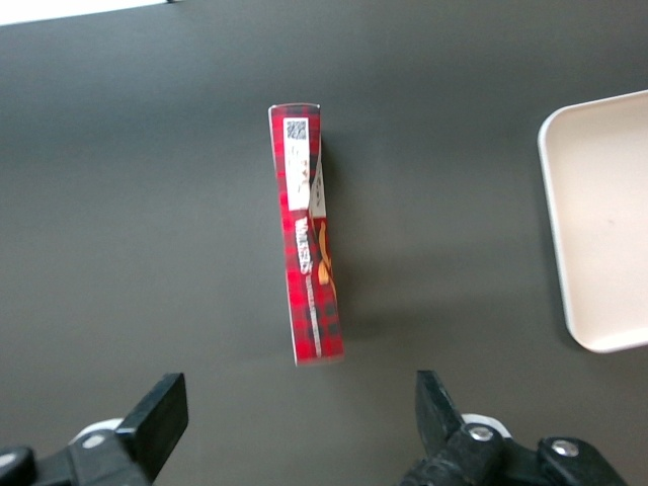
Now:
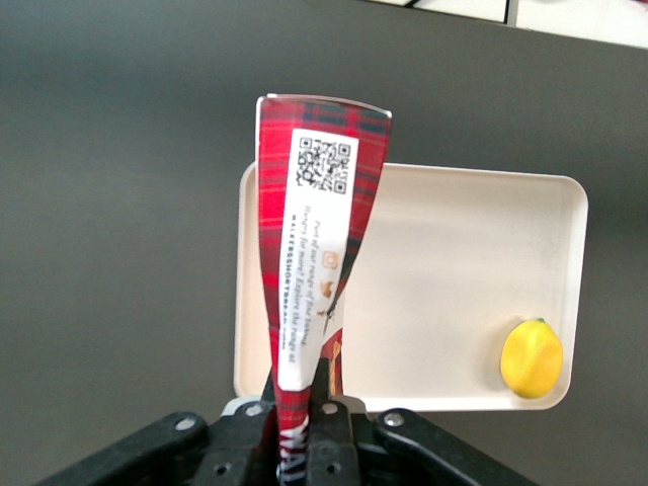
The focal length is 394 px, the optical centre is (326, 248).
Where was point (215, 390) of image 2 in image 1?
[549, 344]
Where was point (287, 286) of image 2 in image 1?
moved
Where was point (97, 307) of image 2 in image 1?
[430, 291]
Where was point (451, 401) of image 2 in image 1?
out of view
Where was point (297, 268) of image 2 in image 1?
moved
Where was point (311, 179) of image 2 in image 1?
moved
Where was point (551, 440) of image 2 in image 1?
out of view
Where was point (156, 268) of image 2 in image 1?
[474, 243]
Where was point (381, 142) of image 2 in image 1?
moved
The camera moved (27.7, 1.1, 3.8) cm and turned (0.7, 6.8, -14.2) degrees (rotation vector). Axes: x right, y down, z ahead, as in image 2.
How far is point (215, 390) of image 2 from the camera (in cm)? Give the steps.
In image 1: (549, 344)
Lens distortion: small
Corrected for the turn = (549, 344) rotated by (-0.7, -6.8, 14.2) degrees = (463, 388)
Disparity in x = 463 - 215 = 248 px
Pixels from centre = 463 - 326 = 137 px
Depth = (focal length * move right - pixels from centre * move ahead) / disparity = (394 * 27.7 - 137 * 3.8) / 248 = (10913.8 - 520.6) / 248 = 10393.2 / 248 = 41.9 cm
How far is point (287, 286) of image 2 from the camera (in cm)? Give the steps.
In image 1: it moved, so can't triangulate
Depth ~ 10.8 cm
